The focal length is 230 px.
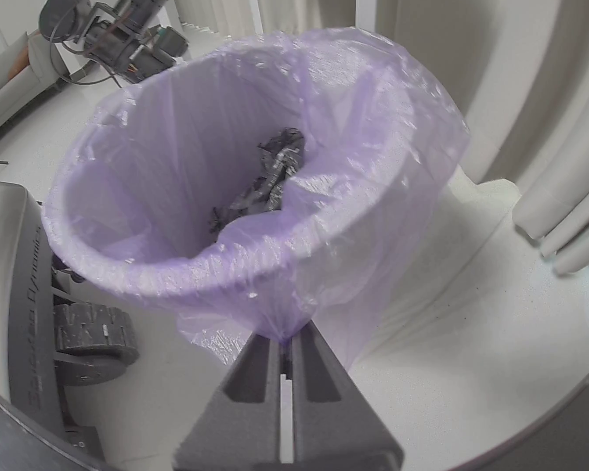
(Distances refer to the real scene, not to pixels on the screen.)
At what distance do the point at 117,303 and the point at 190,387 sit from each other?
0.17 m

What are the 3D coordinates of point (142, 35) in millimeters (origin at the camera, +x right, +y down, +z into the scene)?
(-198, -251, 184)

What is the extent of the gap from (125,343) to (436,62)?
1.991 feet

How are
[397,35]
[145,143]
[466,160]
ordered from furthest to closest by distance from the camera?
[466,160], [397,35], [145,143]

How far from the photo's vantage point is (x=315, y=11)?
468 mm

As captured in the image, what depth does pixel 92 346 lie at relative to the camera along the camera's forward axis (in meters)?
0.17

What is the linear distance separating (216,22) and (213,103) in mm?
1436

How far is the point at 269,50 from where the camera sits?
0.513 ft

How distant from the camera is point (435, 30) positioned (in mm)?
237

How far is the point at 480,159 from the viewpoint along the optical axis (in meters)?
0.29

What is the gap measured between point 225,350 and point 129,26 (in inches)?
16.76

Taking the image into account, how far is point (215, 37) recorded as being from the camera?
1004 mm

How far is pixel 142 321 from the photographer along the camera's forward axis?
284mm

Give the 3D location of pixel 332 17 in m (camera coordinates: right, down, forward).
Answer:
(0.119, -0.604, 0.457)

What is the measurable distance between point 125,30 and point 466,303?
56.4cm

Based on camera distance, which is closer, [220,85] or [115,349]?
[220,85]

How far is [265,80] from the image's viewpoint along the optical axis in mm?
177

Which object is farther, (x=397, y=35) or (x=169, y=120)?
(x=397, y=35)

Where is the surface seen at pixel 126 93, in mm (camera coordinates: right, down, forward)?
(-138, -110, 133)

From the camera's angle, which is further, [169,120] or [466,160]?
[466,160]

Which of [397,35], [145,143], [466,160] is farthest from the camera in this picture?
[466,160]

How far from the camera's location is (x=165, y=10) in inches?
9.66
